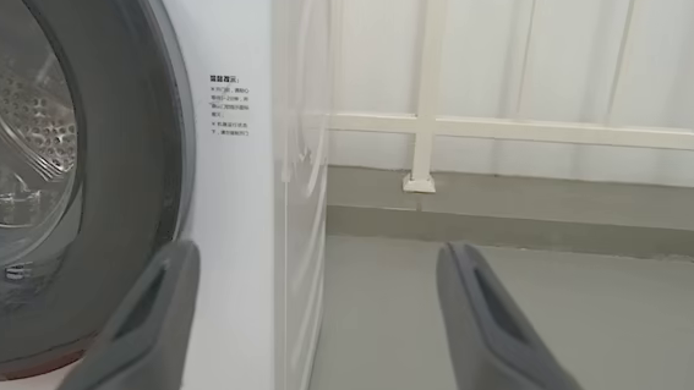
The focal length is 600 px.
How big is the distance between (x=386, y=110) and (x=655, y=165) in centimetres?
62.1

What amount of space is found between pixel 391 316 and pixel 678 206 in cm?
72.4

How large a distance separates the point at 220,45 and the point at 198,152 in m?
0.081

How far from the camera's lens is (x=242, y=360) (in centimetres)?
51.2

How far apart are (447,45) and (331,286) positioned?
1.888 feet

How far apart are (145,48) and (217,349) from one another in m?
0.262

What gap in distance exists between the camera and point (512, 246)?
4.155 feet

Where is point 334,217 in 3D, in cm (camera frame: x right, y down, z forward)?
(-2.8, 4.8, 126.7)

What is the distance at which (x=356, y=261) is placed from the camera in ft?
3.886

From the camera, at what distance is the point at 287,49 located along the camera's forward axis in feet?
1.478

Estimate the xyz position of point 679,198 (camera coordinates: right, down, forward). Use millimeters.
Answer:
(723, 10, 1366)

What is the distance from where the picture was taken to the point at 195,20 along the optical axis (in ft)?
1.347

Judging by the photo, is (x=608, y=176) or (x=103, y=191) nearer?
(x=103, y=191)

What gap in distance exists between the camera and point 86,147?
43.5 centimetres

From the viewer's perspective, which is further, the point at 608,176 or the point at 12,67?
the point at 608,176

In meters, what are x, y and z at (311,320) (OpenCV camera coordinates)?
(-0.049, 0.171, 0.808)

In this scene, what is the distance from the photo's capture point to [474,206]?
1281 millimetres

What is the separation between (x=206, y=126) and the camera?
1.431ft

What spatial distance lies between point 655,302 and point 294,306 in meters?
0.782

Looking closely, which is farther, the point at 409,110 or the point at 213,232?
the point at 409,110

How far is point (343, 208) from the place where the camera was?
4.113 feet
